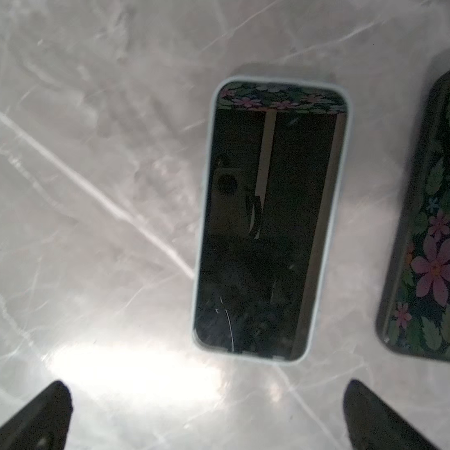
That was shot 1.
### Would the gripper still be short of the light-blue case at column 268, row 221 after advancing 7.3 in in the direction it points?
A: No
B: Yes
A

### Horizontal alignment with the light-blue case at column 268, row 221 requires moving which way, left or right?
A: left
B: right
B

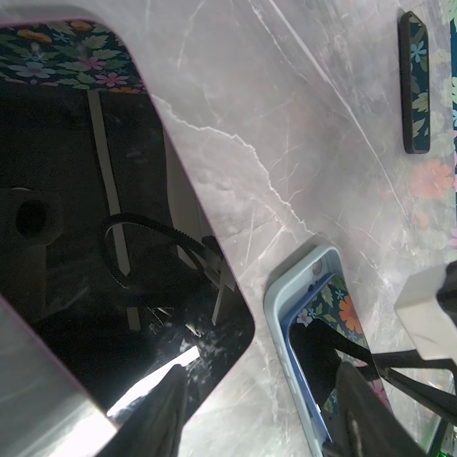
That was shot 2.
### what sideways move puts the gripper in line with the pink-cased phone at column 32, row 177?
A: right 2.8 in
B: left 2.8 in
B

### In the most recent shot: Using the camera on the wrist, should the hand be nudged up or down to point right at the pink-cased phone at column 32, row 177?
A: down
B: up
B

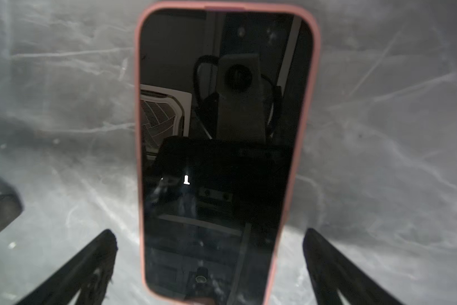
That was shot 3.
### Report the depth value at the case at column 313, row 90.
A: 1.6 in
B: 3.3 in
B

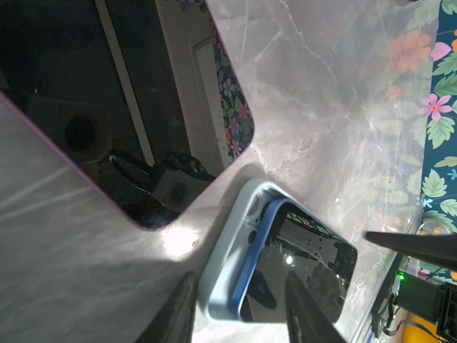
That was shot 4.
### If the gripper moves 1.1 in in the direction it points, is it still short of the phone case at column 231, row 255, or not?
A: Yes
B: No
B

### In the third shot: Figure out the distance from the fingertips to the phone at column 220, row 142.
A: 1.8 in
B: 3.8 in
A

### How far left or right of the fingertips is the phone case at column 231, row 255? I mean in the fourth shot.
left 0.2 in

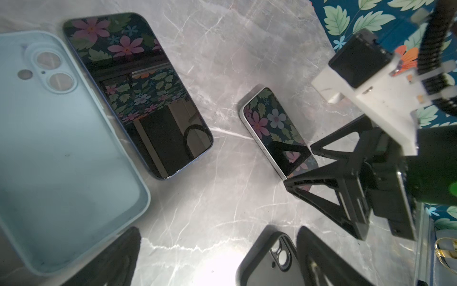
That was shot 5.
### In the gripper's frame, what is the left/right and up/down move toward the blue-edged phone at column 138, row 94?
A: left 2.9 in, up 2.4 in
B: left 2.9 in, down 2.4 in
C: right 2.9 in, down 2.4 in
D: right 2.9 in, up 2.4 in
A

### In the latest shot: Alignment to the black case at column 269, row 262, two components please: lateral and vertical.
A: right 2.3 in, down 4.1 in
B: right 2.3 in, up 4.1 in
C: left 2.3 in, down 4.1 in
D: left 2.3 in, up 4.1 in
A

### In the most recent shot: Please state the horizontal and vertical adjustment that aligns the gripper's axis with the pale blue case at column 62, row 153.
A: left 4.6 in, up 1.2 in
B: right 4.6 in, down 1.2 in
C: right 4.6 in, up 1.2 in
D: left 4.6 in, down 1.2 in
A

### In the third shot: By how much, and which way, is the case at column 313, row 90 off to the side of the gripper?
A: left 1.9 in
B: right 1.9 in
B

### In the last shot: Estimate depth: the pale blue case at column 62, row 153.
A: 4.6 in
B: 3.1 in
A

